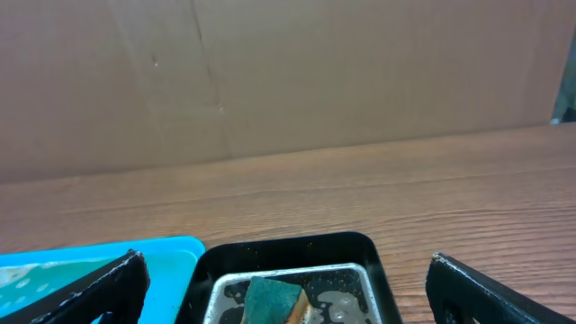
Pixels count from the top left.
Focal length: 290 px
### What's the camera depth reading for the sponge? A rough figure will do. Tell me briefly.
From where the picture was taken, the sponge is about 26 centimetres away.

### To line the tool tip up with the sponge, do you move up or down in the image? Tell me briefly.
In the wrist camera frame, the gripper points at the sponge by going down.

